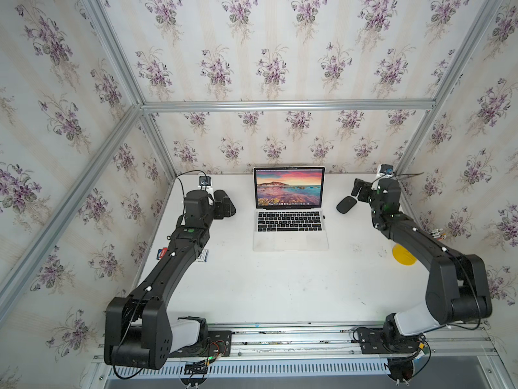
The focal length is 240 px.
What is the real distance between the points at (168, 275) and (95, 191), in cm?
48.2
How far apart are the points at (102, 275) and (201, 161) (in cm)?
64.5
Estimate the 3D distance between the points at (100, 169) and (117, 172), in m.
0.15
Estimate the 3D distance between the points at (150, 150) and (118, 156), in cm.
23.1
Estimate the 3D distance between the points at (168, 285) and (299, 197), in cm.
68.7
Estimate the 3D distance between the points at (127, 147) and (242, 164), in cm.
50.7
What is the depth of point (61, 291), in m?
0.63
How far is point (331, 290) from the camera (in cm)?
86.4
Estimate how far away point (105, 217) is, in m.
0.79
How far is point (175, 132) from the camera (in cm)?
108.2
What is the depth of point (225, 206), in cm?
78.1
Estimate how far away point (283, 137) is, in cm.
112.3
